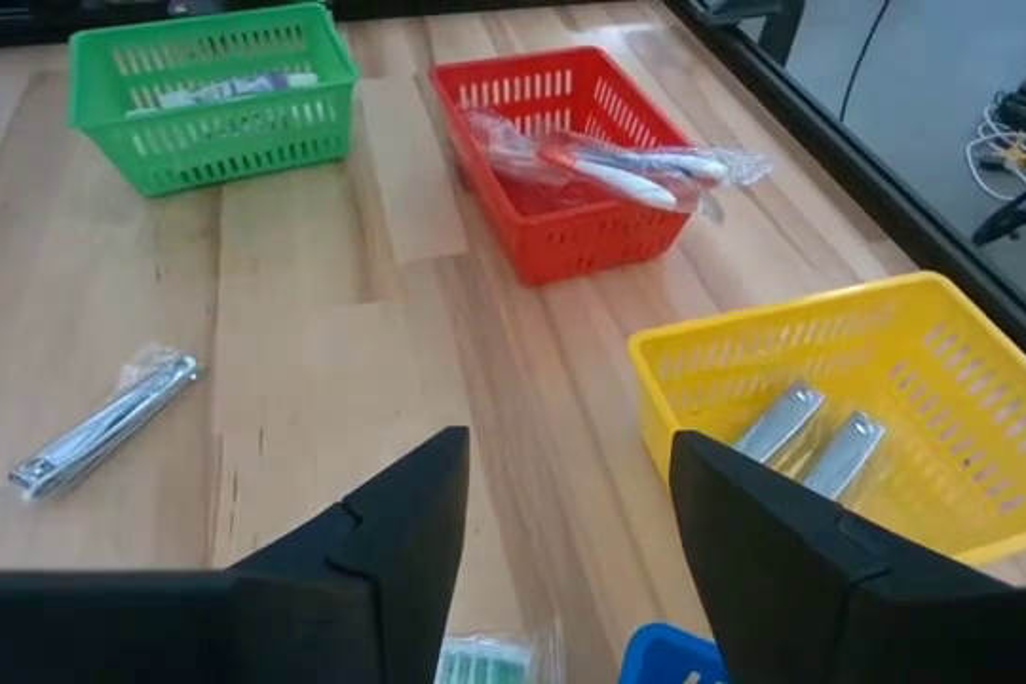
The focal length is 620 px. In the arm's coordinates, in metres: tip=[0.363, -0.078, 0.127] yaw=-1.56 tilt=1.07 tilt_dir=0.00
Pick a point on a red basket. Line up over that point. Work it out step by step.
Red basket: pixel (591, 242)
Going straight down, the gripper lands at: (542, 660)
Offset right in the picture ≈ 0.025 m
Offset up in the picture ≈ 0.187 m
Picture right, in the arm's axes = (cos(yaw), sin(yaw)) = (cos(-1.56), sin(-1.56)) = (0.011, -1.000)
Picture up, in the arm's axes = (-sin(yaw), cos(yaw)) = (1.000, 0.011)
Move = offset right × picture right + offset up × picture up = 0.025 × (0.011, -1.000) + 0.187 × (1.000, 0.011) = (0.187, -0.023) m
New position = tip + move = (0.363, -0.078) + (0.187, -0.023) = (0.550, -0.101) m
Length of the move = √(0.187² + (-0.023)²) = 0.188 m
Lined up already (within 0.02 m)? 0.188 ≥ 0.02, so no
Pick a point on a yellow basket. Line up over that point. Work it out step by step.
Yellow basket: pixel (958, 456)
Going straight down, the gripper lands at: (542, 660)
Offset right in the picture ≈ 0.179 m
Offset up in the picture ≈ 0.080 m
Picture right, in the arm's axes = (cos(yaw), sin(yaw)) = (cos(-1.56), sin(-1.56)) = (0.011, -1.000)
Picture up, in the arm's axes = (-sin(yaw), cos(yaw)) = (1.000, 0.011)
Move = offset right × picture right + offset up × picture up = 0.179 × (0.011, -1.000) + 0.080 × (1.000, 0.011) = (0.082, -0.178) m
New position = tip + move = (0.363, -0.078) + (0.082, -0.178) = (0.445, -0.256) m
Length of the move = √(0.082² + (-0.178)²) = 0.196 m
Lined up already (within 0.02 m)? 0.196 ≥ 0.02, so no
